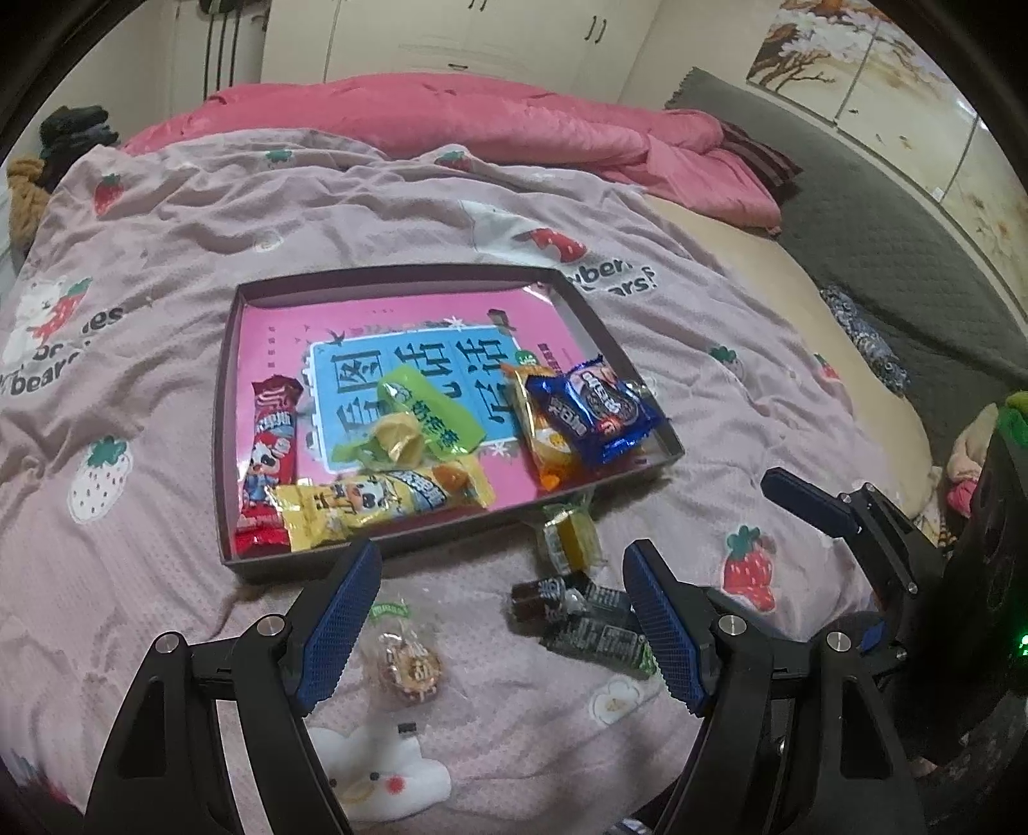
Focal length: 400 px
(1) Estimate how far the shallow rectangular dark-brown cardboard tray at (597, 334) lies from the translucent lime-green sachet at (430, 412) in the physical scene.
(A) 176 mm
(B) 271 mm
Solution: A
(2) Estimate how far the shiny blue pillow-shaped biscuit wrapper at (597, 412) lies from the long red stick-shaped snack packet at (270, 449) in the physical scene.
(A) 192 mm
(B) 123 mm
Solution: A
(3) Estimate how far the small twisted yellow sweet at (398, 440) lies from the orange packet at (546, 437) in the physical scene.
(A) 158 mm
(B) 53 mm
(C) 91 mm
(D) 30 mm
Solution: C
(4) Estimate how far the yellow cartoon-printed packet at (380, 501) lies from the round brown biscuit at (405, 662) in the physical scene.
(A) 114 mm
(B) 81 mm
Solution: B
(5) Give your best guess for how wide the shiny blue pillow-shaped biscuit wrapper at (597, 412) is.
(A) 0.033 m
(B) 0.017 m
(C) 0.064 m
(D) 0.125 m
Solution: C
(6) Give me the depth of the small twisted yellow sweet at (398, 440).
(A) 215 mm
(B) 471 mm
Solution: A
